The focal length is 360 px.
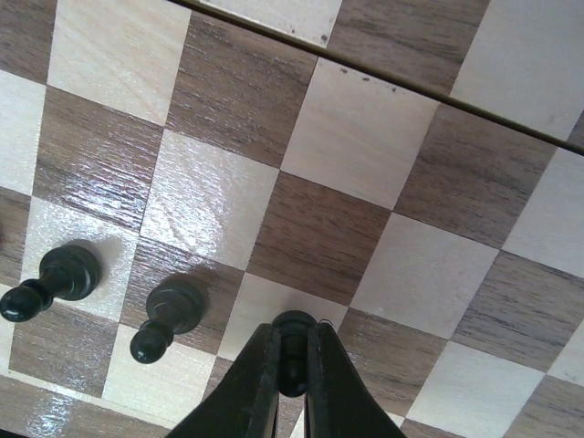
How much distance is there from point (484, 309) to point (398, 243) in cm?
3.2

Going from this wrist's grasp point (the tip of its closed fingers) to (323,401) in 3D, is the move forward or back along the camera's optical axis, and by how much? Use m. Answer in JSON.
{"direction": "back", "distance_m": 0.037}

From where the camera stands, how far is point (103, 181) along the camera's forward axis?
0.307ft

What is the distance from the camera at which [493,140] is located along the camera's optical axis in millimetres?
86

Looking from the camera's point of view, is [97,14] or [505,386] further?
[505,386]

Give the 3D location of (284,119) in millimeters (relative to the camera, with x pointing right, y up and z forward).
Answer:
(-2, 24, 87)

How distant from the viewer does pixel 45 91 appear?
0.289 feet

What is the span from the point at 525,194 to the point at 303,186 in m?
0.06

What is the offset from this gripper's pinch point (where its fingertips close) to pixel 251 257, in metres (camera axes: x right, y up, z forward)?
(-0.012, 0.023, 0.002)

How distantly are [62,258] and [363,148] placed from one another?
0.274 feet

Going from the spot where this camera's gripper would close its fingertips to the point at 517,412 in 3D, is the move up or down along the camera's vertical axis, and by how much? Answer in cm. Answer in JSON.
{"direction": "down", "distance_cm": 2.5}

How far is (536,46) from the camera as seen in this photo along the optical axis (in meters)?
0.08

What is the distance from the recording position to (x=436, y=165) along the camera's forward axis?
88 mm

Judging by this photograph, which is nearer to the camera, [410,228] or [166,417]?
[410,228]

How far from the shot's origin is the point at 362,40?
0.267 feet

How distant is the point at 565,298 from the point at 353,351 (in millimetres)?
59

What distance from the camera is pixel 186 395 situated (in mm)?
112

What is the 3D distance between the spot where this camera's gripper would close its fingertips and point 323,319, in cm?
1.1

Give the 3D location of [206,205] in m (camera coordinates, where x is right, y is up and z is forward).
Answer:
(-0.023, 0.003, 0.094)

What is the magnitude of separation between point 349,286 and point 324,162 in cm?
3.5

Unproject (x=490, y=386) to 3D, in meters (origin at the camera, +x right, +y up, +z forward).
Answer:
(0.059, -0.050, 0.105)

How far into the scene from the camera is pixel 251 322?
0.10m

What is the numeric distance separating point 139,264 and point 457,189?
0.09 m

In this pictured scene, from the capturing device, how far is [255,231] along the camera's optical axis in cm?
9.5
